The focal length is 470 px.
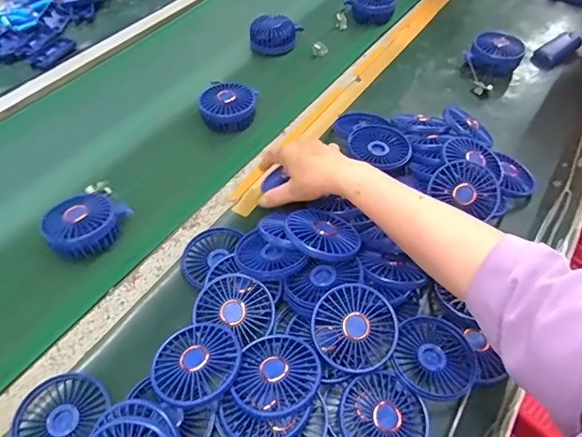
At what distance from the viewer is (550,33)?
34.34 inches

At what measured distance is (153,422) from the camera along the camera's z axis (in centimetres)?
40.7

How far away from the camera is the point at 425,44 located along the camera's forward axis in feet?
2.877

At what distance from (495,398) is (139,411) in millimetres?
358

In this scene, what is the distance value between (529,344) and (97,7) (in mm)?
979

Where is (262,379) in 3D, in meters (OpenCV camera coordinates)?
(-0.027, 0.153, 0.444)

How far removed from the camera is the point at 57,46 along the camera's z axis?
2.802 ft

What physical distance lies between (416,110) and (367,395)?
48.2 centimetres

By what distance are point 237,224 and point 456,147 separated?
1.003ft

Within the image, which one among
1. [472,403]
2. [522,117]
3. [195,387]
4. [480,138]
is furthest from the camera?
[522,117]

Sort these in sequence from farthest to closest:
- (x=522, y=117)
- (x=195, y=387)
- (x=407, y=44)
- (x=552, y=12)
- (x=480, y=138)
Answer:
(x=552, y=12) → (x=407, y=44) → (x=522, y=117) → (x=480, y=138) → (x=195, y=387)

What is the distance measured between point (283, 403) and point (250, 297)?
0.123 m

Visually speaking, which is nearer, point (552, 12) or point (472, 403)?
point (472, 403)

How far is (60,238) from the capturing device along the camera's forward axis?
1.802 feet

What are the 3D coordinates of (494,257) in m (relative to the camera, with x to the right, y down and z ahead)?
(0.180, 0.035, 0.413)

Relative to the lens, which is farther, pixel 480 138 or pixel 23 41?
pixel 23 41

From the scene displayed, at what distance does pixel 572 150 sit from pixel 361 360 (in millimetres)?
488

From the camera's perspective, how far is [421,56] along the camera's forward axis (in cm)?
85.3

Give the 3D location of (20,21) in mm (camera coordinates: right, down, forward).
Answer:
(-513, -373, 885)

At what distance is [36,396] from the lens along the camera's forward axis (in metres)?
0.462

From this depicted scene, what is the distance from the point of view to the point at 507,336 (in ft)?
1.262

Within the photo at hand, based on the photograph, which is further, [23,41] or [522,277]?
[23,41]

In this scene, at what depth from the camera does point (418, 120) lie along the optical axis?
26.69 inches
